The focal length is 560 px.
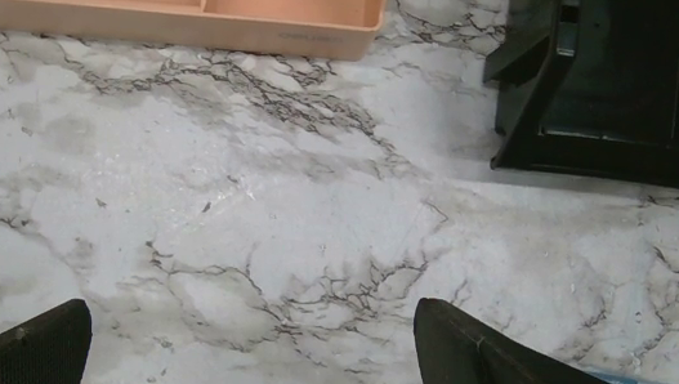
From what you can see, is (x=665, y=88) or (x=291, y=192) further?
(x=665, y=88)

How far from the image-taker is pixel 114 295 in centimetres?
27.8

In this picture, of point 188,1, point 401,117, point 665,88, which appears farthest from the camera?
point 665,88

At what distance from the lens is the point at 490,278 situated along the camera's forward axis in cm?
30.8

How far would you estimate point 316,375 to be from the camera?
0.950 ft

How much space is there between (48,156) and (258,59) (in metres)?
0.12

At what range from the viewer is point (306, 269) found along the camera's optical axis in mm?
294

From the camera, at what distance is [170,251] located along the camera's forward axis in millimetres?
285

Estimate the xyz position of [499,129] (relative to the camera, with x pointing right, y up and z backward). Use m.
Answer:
(0.084, 0.032, -0.311)

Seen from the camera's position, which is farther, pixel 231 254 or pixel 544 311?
pixel 544 311

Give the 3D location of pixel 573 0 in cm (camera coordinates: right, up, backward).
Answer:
(9.3, 7.6, -24.1)

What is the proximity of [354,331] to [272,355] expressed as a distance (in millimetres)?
45

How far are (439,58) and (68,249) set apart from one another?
222mm

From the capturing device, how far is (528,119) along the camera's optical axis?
0.866ft

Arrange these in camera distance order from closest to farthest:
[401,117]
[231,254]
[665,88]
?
[231,254], [401,117], [665,88]

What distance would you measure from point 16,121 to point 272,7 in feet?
0.48

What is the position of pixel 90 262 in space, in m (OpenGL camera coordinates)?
(-0.130, -0.036, -0.278)

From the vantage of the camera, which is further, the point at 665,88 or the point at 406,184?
the point at 665,88

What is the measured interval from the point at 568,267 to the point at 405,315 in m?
0.09

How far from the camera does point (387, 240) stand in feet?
0.99

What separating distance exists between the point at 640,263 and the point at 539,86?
0.14 m

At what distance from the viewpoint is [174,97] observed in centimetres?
29.3

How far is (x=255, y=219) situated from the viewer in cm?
29.3
